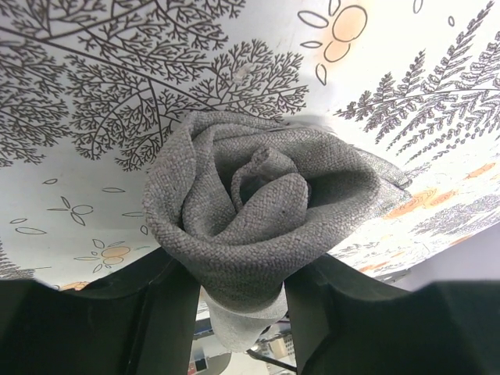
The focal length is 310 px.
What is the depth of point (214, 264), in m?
0.083
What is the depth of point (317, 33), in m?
0.081
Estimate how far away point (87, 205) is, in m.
0.109
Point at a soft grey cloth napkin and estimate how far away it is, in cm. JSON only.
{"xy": [242, 175], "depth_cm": 10.1}
